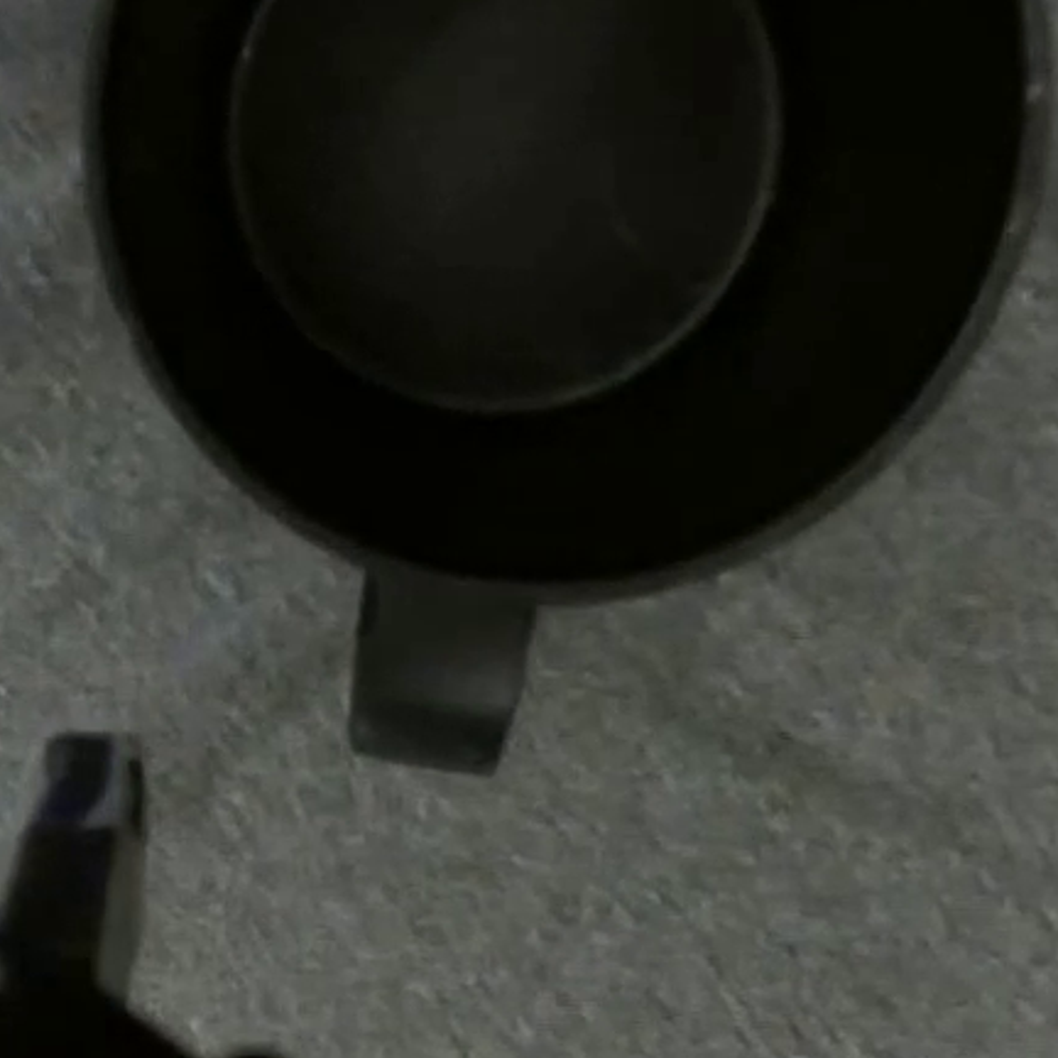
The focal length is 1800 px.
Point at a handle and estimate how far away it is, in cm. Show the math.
Position in the image: (439, 674)
Edge pixels: (354, 657), (526, 687)
Span in the image = √((526 - 354)² + (687 - 657)²) = 175 px
True span ≈ 1.7 cm
Depth = focal length · true span / span in the image = 1800 · 1.7 / 175 = 17.5 cm
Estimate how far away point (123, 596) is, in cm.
26.9
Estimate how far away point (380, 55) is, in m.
0.220
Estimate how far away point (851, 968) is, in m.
0.276
